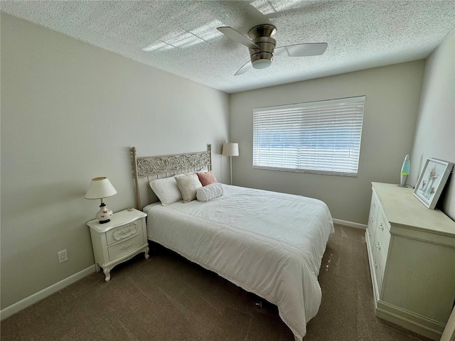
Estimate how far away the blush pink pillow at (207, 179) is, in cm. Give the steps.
Edges: (199, 180), (214, 175)
Actual size ≈ 27.5 cm
Size in pixels = √((214 − 199)² + (180 − 175)²) = 16 px
Focal length ≈ 180 px
Depth = focal length × actual size ÷ size in pixels = 180 × 27.5 ÷ 16 = 309.4 cm
